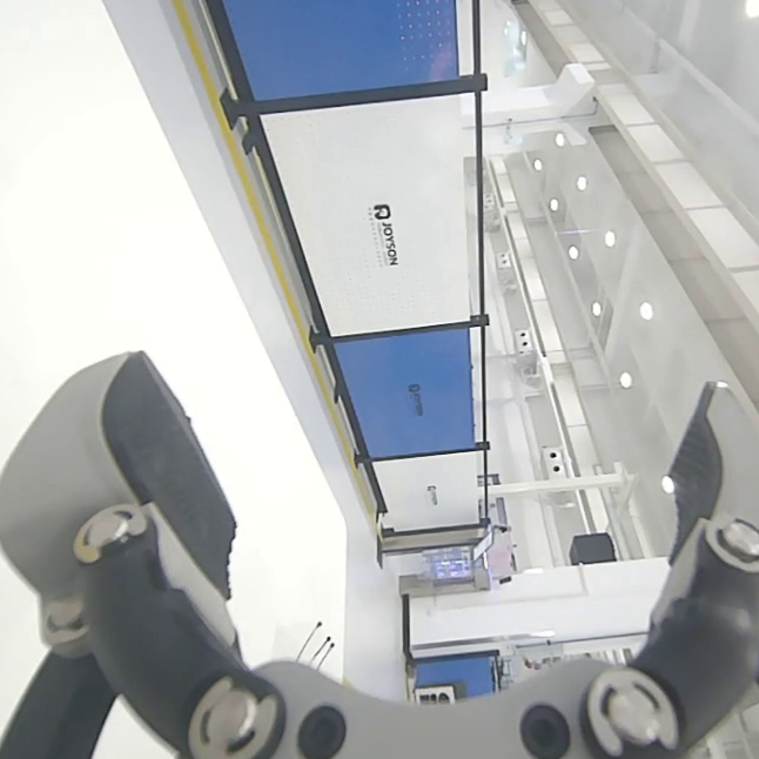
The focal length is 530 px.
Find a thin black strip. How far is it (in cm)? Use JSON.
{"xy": [450, 87], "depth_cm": 192.4}
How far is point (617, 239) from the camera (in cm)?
547.5
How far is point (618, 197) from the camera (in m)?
5.429
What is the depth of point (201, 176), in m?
1.849
